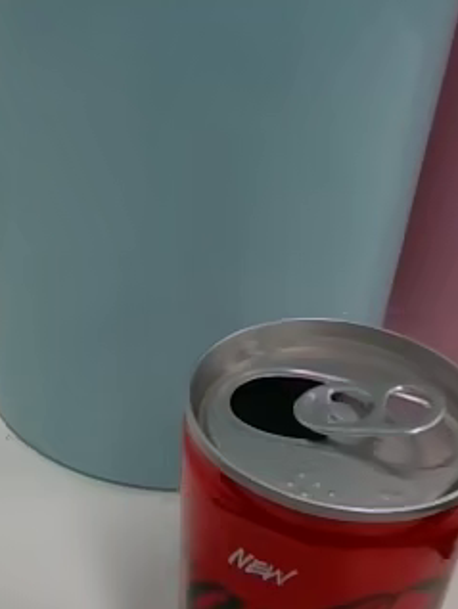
- depth order the light blue bin at 194,87 vs the spot at pixel 414,374 - farther: The light blue bin at 194,87.
- larger camera distance the small red aluminum can at 326,577 or the spot at pixel 347,200: The spot at pixel 347,200.
- d(the small red aluminum can at 326,577, the light blue bin at 194,87): 12.0 cm.
